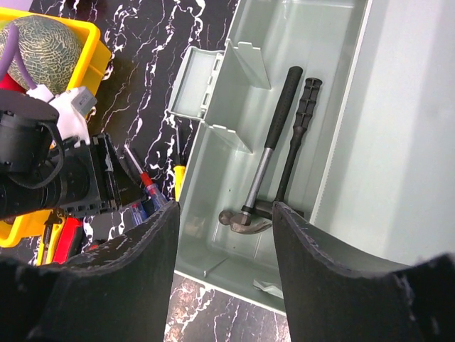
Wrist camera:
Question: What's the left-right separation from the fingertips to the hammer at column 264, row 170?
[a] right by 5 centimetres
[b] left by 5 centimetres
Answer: a

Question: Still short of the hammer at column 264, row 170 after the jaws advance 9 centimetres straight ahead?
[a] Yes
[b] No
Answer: a

